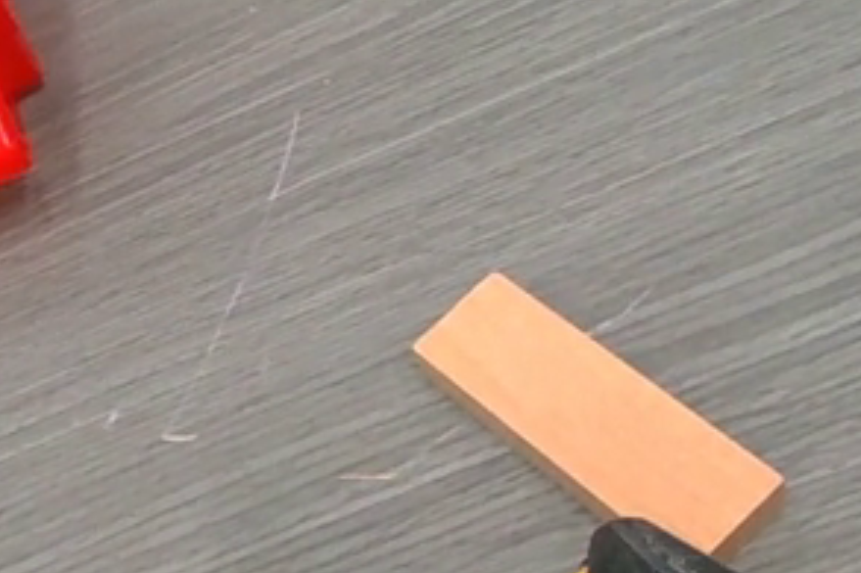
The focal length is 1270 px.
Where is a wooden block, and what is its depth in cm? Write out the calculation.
Location: (595, 421)
Endpoints: (444, 315), (744, 533)
Size in the image = sqrt((744 - 444)^2 + (533 - 315)^2) = 371 px
Real size: about 7.5 cm
Depth = focal length * real size / size in the image = 1270 * 7.5 / 371 = 25.7 cm
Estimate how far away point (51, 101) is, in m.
0.367
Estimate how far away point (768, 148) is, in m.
0.280
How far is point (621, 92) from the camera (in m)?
0.301
